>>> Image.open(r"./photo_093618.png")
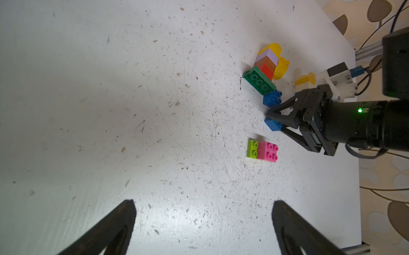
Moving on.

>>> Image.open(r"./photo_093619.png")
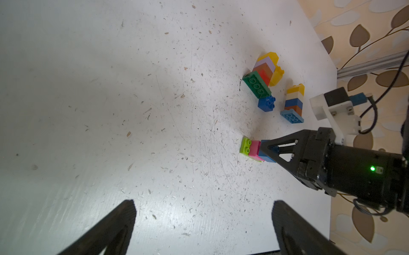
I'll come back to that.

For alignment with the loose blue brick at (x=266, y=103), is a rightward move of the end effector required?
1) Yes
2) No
1) Yes
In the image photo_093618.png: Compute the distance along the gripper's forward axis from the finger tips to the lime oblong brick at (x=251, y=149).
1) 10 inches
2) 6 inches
2) 6 inches
